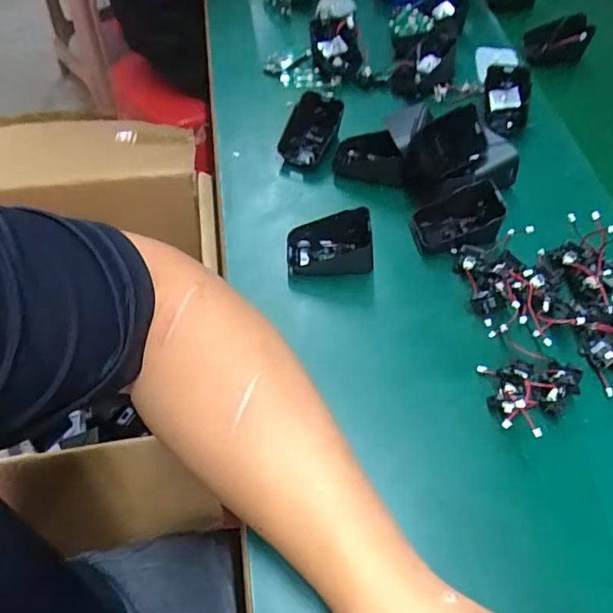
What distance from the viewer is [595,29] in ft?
1.86

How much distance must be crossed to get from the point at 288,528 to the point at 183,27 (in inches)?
28.13

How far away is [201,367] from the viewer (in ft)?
1.01

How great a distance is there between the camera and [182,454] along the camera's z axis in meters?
0.31

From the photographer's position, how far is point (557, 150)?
0.48 metres

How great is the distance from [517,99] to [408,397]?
0.33m

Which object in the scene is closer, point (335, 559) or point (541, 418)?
point (335, 559)

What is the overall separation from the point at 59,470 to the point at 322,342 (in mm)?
273

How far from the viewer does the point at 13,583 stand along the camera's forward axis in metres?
0.28

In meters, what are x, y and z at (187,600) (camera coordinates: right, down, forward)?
(-0.106, 0.262, 0.478)

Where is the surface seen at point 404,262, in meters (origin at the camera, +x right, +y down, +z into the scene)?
(0.081, -0.036, 0.442)

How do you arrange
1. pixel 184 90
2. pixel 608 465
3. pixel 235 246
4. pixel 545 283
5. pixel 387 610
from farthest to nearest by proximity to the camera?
pixel 184 90, pixel 235 246, pixel 545 283, pixel 608 465, pixel 387 610

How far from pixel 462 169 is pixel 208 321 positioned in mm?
253

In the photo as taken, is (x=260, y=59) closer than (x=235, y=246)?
No

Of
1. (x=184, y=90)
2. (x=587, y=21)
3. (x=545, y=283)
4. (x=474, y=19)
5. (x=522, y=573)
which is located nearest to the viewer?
(x=522, y=573)

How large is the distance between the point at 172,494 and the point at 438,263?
0.34 metres

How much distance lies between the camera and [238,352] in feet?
1.02

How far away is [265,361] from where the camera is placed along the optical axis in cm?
31.3

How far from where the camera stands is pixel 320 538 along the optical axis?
26.9 centimetres

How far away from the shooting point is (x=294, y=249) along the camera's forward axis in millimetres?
447

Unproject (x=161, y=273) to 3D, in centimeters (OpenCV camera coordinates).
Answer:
(-8.6, -2.0, 32.2)

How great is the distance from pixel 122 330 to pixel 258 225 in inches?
7.55
